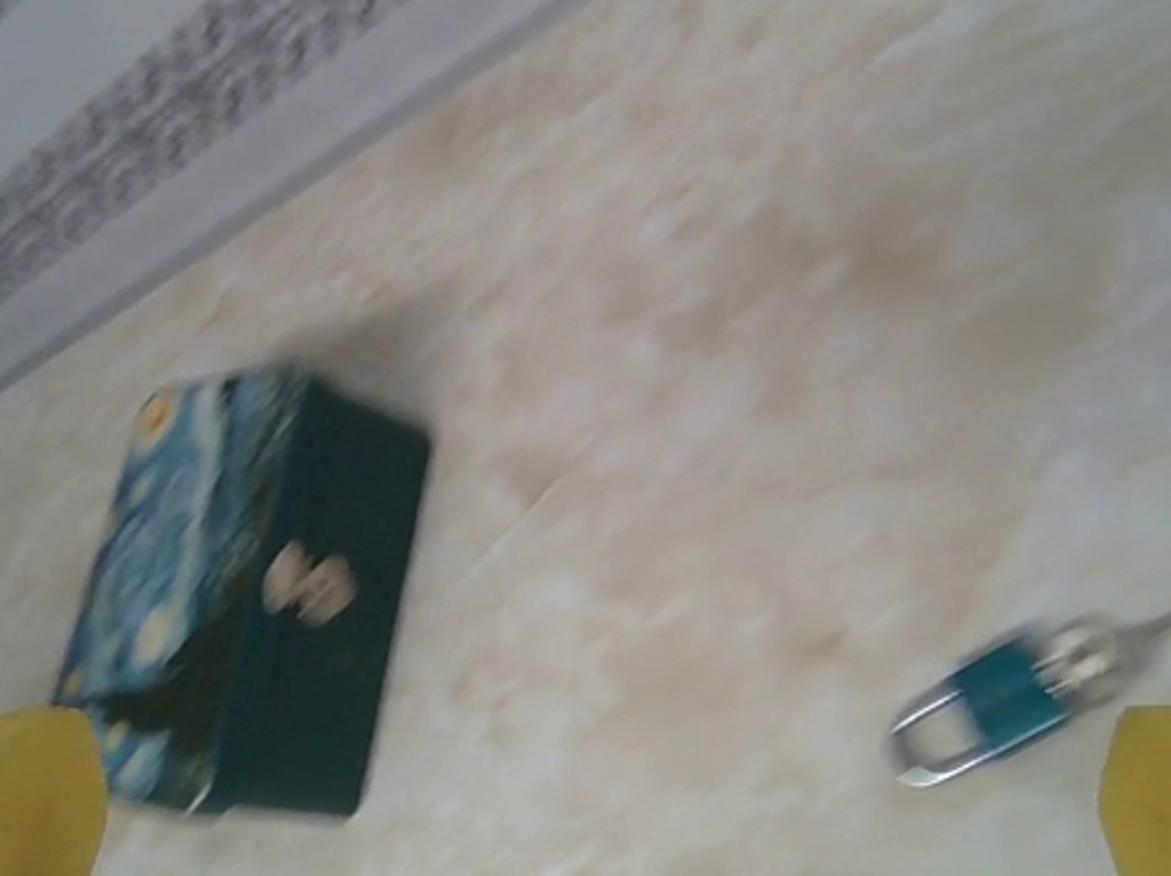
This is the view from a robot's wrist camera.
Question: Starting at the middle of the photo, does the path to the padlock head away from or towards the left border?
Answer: Away from.

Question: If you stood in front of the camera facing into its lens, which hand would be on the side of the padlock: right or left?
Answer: Left.

